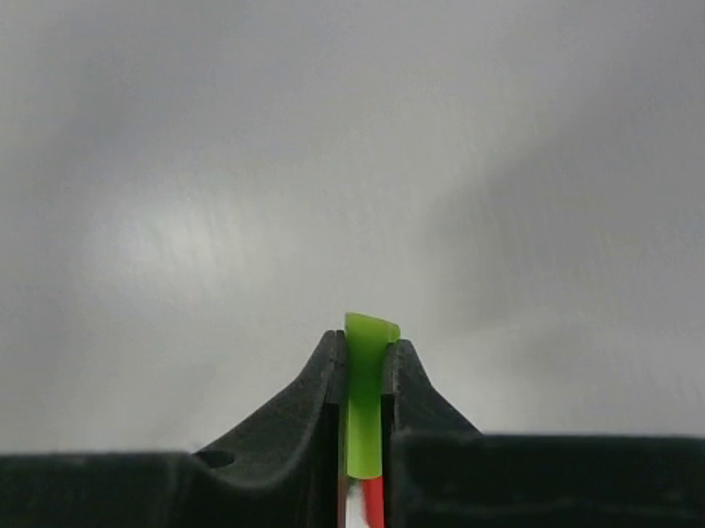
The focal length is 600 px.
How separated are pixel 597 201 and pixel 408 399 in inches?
4.83

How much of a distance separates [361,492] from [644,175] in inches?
5.69

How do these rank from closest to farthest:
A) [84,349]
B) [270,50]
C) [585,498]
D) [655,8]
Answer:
[585,498], [655,8], [270,50], [84,349]

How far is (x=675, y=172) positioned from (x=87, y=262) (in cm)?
22.8

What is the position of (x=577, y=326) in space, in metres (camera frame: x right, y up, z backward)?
(0.074, -0.020, -0.191)

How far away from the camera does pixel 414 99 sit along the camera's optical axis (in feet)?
0.70

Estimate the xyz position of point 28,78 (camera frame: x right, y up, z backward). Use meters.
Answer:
(-0.143, 0.082, -0.275)

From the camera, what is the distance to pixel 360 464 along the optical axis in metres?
0.15

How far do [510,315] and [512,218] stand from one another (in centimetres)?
3.3

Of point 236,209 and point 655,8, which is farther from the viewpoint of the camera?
point 236,209

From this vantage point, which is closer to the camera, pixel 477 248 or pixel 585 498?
pixel 585 498

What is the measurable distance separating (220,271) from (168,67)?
0.09m

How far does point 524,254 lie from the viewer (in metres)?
0.20

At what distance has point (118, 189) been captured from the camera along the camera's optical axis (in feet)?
0.84

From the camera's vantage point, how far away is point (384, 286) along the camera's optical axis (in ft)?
0.70

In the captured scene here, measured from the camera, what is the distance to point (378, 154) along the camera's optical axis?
0.22m

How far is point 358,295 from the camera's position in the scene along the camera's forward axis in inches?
8.54

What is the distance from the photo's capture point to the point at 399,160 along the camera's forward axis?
0.703ft

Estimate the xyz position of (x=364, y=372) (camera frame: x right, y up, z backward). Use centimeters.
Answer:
(0.3, -2.6, -14.3)

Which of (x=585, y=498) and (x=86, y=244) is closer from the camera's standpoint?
(x=585, y=498)

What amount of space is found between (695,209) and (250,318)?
16.0cm

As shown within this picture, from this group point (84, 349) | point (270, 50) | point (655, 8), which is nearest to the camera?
point (655, 8)

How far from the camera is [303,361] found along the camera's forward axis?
0.732 feet
